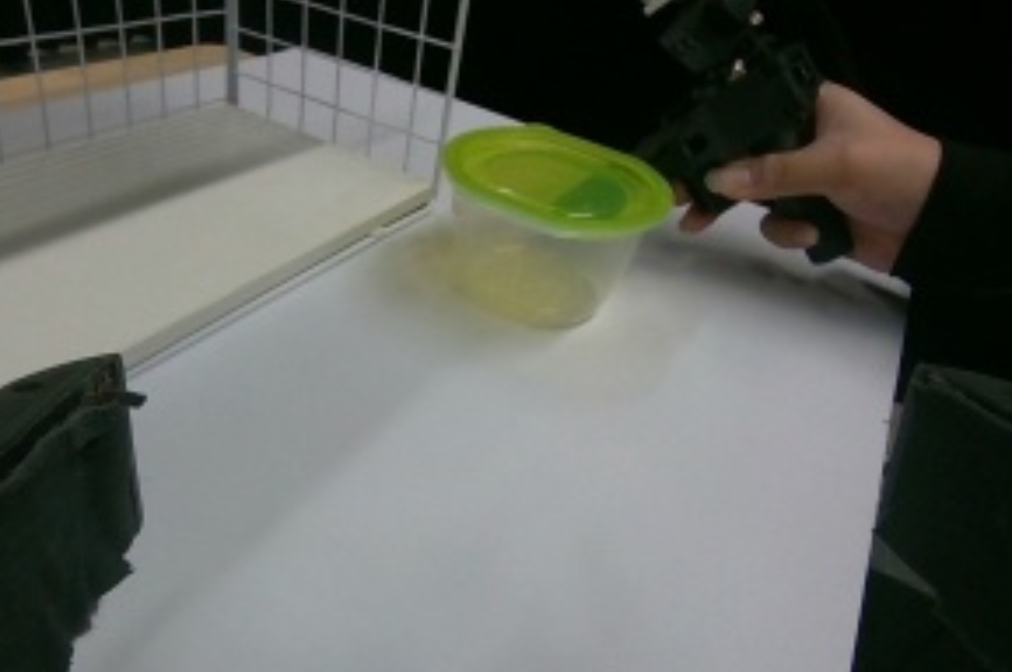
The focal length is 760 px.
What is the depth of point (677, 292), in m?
0.40
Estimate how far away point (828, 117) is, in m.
0.37
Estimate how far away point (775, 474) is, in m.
0.29
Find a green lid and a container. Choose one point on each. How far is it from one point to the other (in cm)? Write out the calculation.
Green lid: at (548, 176), depth ≈ 36.8 cm
Container: at (555, 253), depth ≈ 33.0 cm
Offset in the image plane ≈ 4.3 cm
Depth offset = 36.8 - 33.0 = 3.8 cm
Distance = √(offset in the image plane² + depth offset²) = √(4.3² + 3.8²) = 5.7 cm
